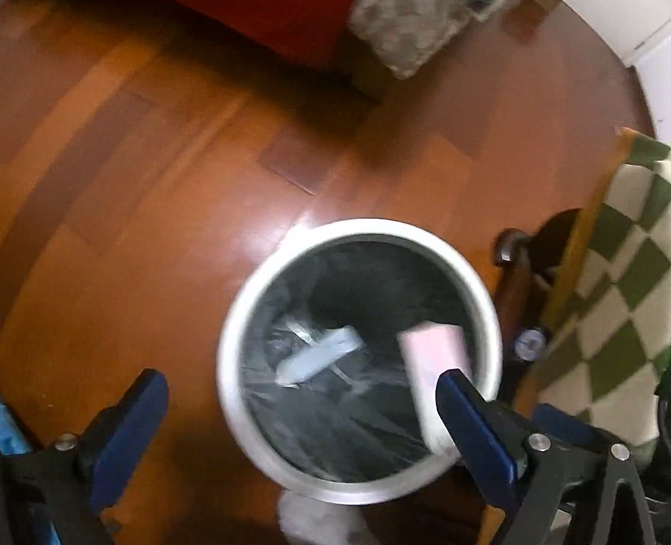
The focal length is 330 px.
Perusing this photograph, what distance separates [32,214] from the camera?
42.5 centimetres

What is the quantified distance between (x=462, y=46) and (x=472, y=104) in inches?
9.39

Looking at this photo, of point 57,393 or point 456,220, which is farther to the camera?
point 456,220

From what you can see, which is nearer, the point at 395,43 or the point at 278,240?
the point at 395,43

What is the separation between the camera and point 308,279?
0.346m

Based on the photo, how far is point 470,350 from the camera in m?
0.298

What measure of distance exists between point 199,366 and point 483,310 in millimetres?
406

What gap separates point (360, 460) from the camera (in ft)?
0.955

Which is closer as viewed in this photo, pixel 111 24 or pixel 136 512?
pixel 136 512

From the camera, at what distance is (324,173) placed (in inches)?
22.32

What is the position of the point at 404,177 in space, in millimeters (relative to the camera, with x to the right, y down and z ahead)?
(133, -179, 604)

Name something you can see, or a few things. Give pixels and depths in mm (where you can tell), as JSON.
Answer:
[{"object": "green checkered cloth", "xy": [645, 298]}, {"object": "white round trash bin", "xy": [354, 489], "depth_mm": 241}]

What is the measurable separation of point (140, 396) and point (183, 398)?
434 mm

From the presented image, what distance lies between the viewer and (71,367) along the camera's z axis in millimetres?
410

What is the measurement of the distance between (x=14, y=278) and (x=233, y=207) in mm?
451

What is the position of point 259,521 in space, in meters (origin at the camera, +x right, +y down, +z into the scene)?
(-0.117, 0.425, 0.441)

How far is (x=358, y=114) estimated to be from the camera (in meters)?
0.606

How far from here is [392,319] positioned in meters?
0.405
